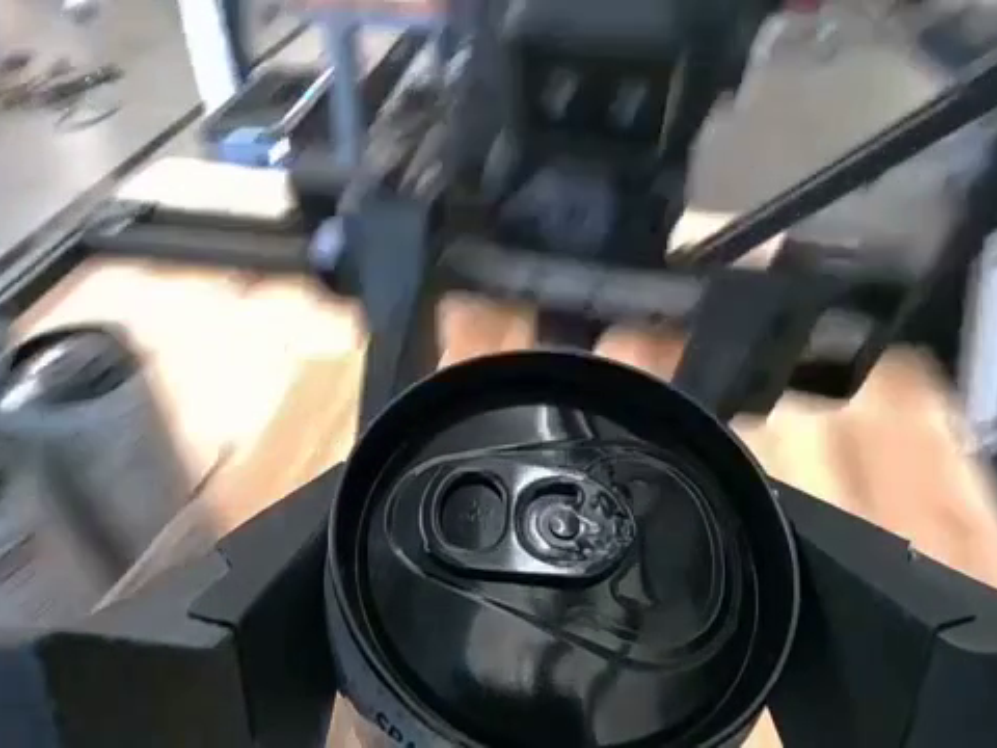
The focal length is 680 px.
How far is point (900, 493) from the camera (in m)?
0.431
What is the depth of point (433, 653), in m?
0.073
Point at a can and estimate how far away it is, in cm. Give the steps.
Pixel: (559, 580)
Opposite edges: (328, 550), (794, 547)
Apparent size = sqrt((794 - 328)**2 + (550 - 547)**2) = 466 px
Real size ~ 5.5 cm
Distance = focal length * real size / apparent size = 680 * 5.5 / 466 = 8.0 cm
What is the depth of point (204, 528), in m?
0.330
